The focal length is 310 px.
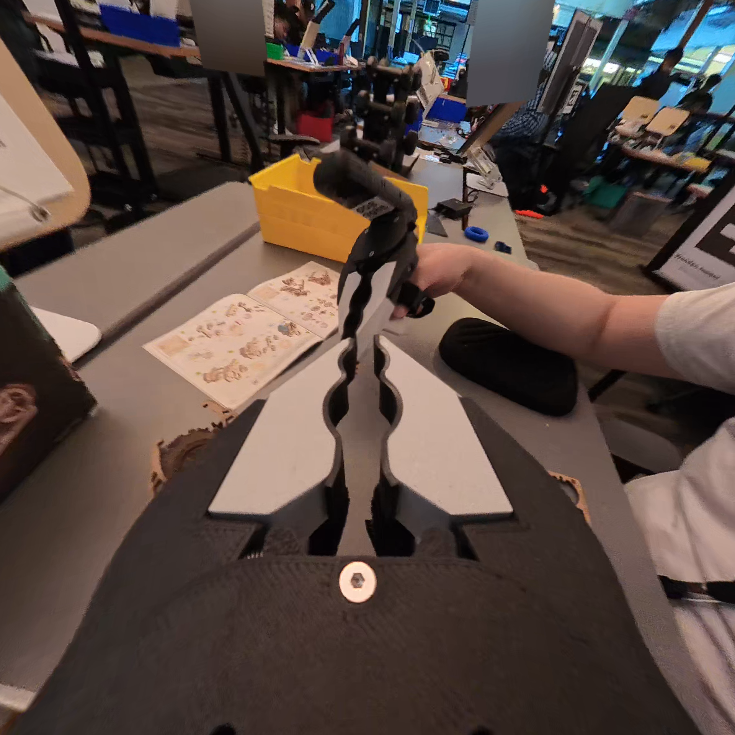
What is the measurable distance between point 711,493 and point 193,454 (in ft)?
1.489

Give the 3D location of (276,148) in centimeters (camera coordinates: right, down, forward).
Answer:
(-106.8, -257.0, 362.2)

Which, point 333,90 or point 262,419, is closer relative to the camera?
point 262,419

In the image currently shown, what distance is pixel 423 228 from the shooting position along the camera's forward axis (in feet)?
1.994

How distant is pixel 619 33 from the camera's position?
4.718 metres

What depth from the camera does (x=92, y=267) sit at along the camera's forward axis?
17.00 inches

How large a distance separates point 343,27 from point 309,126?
257.6 cm

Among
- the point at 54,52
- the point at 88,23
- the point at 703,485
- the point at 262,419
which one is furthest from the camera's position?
the point at 54,52

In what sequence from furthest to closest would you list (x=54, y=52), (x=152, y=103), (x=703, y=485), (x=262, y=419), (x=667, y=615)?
(x=152, y=103), (x=54, y=52), (x=703, y=485), (x=667, y=615), (x=262, y=419)

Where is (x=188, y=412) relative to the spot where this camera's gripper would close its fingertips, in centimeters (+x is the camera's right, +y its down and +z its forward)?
(-17.4, 5.9, 15.0)

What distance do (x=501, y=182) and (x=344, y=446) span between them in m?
1.461

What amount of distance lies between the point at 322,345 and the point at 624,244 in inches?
165.84

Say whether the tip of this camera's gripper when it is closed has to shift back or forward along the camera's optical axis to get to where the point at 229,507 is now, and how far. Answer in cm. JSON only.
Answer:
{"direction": "back", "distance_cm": 8.7}

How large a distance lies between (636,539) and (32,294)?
2.332ft

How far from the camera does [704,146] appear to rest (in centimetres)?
409.3

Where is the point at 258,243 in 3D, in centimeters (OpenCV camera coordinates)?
(-19.8, -22.5, 55.9)

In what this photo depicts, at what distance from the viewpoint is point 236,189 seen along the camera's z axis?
28.24 inches

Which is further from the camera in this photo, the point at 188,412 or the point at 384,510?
the point at 188,412

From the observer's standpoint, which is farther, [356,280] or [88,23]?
[88,23]

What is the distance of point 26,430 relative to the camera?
9.00 inches

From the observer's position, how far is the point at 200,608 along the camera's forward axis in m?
0.047

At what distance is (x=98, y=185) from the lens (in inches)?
75.70

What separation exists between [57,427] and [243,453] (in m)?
0.286

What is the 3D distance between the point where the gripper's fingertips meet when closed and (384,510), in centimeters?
18.0

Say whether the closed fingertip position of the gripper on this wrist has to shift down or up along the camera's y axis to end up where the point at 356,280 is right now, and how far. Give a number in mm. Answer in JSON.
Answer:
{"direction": "up", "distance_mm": 78}

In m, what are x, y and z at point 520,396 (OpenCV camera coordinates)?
(0.189, 0.035, 0.381)

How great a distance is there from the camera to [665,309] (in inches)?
13.96
